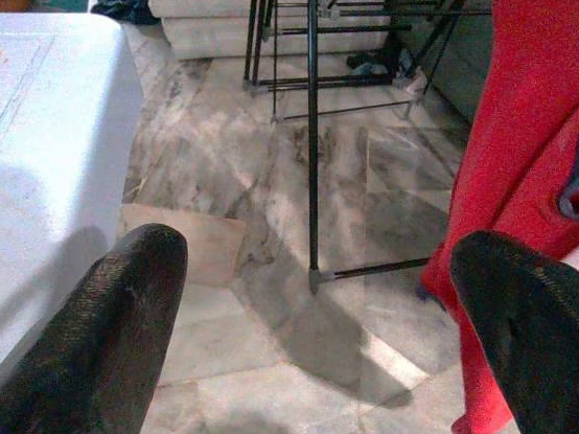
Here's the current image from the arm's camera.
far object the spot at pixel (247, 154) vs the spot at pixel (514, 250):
the spot at pixel (247, 154)
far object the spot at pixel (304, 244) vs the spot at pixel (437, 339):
the spot at pixel (304, 244)
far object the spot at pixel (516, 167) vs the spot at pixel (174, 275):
the spot at pixel (516, 167)
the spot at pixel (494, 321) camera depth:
84 millimetres
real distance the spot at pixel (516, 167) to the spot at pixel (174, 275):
365 millimetres
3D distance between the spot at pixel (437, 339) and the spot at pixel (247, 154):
711 millimetres
